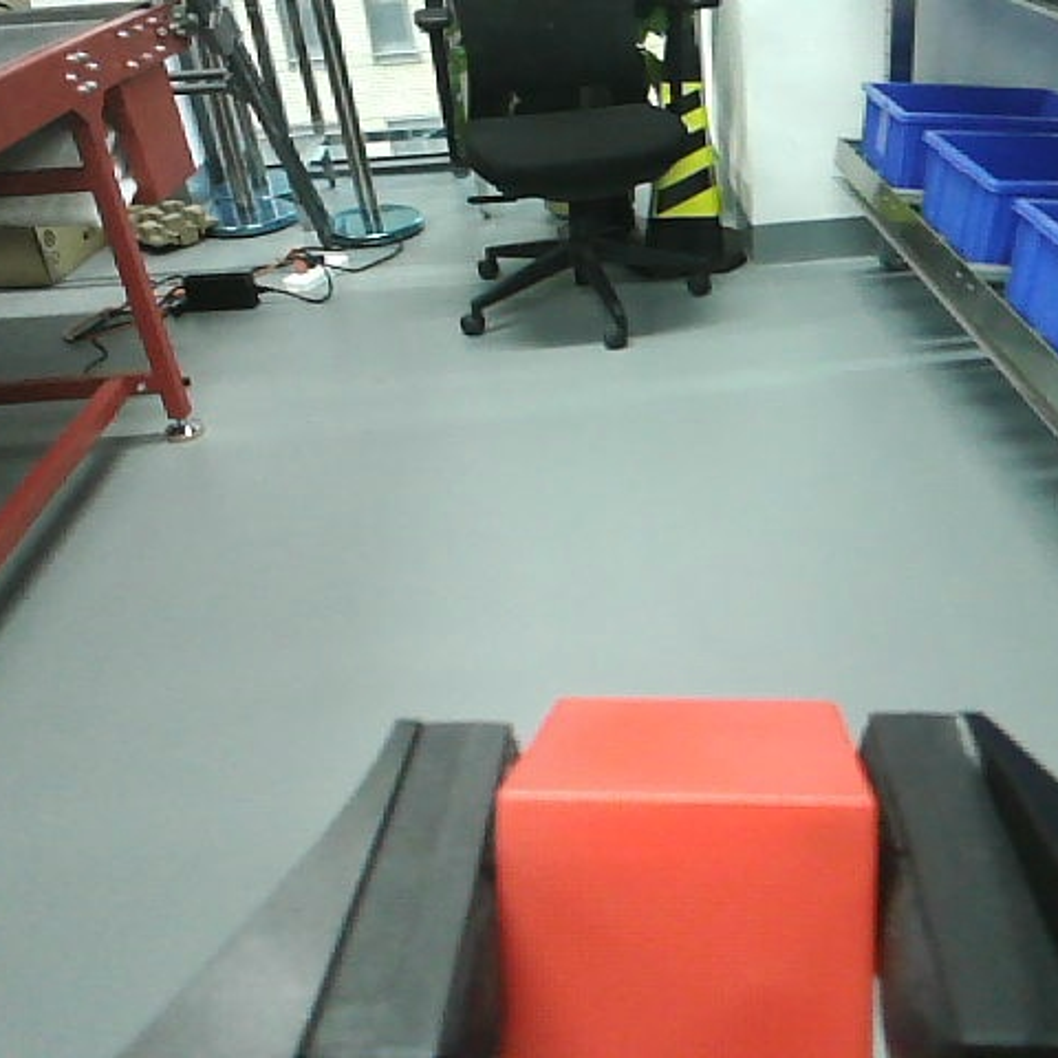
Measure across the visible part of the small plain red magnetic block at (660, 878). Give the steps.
Physical size ≈ 3.3 cm
Edge pixels: (499, 878), (873, 878)
Size in the image = 873 - 499 = 374 px
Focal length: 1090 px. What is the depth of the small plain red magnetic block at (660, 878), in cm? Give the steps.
Depth = focal length · physical size / size in the image = 1090 · 3.3 / 374 = 9.6 cm
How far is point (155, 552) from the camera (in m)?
1.938
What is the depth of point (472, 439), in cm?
222.5
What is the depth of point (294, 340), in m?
2.723
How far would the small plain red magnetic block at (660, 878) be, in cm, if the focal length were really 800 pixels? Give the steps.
Depth = focal length · physical size / size in the image = 800 · 3.3 / 374 = 7.1 cm
